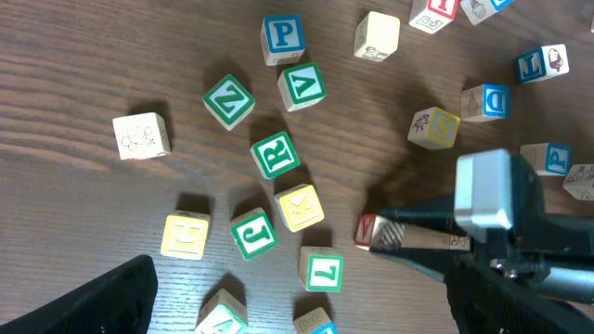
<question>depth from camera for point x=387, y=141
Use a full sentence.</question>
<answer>The scene depth at point x=387, y=141 is 294 mm.</answer>
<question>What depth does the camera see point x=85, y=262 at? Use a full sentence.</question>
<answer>Relative to the camera, point x=85, y=262 sits at a depth of 236 mm.</answer>
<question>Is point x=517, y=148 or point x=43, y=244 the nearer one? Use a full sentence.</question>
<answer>Of point x=517, y=148 and point x=43, y=244, the one in front from the camera's view is point x=43, y=244.</answer>
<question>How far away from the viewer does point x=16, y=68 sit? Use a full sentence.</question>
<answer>Point x=16, y=68 is at a depth of 228 mm.</answer>
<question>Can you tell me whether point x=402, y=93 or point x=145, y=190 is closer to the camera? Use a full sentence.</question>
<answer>Point x=402, y=93 and point x=145, y=190 differ in depth, and the closer of them is point x=145, y=190.</answer>
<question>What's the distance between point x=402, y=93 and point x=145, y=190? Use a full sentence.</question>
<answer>Point x=402, y=93 and point x=145, y=190 are 252 mm apart.</answer>
